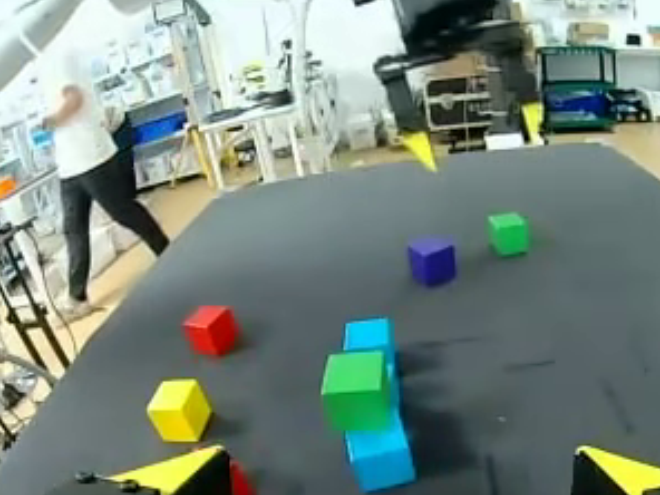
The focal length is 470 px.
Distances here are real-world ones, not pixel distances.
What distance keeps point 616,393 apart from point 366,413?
155 millimetres

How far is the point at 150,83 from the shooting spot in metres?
4.115

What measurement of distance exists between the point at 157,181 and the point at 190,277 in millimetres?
4307

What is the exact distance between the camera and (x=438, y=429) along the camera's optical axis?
254 mm

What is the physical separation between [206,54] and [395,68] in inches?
147.45

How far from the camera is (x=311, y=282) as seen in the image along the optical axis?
457mm

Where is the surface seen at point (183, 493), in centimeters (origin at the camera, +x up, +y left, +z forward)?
(-4.8, 3.1, 8.2)

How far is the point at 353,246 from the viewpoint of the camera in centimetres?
51.0

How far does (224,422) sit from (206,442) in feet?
0.067

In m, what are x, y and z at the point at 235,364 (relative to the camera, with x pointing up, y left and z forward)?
(-0.090, 0.077, 0.360)

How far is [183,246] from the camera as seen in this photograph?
0.637 m

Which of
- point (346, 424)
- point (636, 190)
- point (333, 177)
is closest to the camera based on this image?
point (346, 424)

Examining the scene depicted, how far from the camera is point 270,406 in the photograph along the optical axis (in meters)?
0.306

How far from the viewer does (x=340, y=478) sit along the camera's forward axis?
23.9 cm

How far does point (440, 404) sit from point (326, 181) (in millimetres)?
523

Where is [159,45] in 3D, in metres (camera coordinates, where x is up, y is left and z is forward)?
(1.900, 1.670, 3.971)

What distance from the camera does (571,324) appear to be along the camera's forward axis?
1.008ft

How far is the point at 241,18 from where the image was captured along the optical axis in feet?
12.176

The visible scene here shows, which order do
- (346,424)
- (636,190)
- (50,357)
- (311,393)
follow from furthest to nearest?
(50,357) > (636,190) > (311,393) > (346,424)

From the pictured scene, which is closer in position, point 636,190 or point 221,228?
point 636,190

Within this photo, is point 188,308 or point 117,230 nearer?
point 188,308

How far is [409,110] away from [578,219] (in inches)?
9.17
